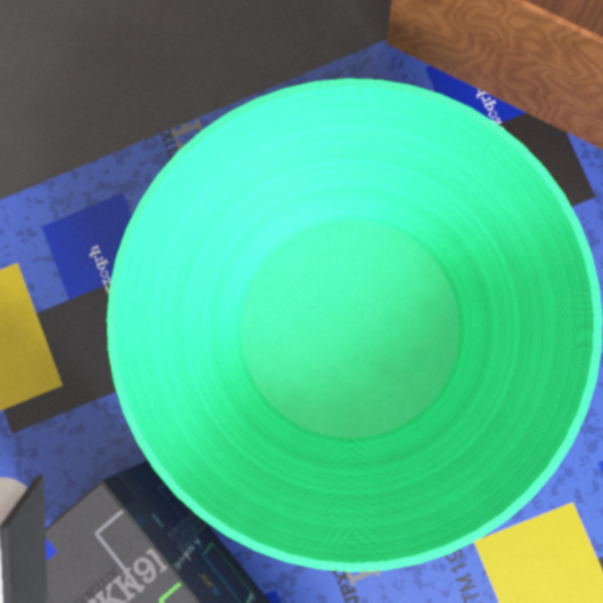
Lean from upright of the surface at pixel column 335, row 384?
90 degrees
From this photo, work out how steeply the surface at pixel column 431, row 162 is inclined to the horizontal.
57 degrees
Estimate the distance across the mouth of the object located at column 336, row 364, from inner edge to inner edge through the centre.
144 millimetres
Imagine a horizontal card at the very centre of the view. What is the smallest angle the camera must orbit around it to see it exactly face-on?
5 degrees
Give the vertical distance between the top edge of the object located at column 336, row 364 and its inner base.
52 millimetres
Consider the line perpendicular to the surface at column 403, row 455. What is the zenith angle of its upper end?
53 degrees
